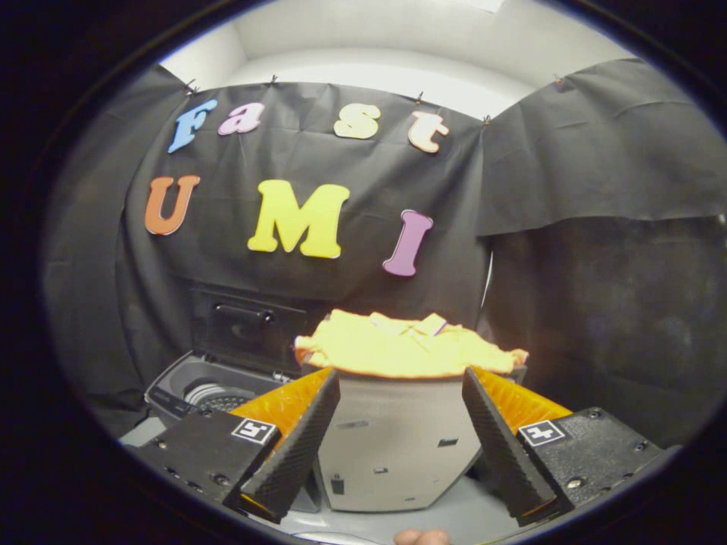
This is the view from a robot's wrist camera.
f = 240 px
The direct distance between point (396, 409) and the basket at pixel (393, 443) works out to 5 inches.
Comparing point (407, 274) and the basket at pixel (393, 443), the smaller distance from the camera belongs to the basket at pixel (393, 443).
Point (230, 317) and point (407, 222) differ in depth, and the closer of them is point (230, 317).
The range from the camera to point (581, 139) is 15 inches.
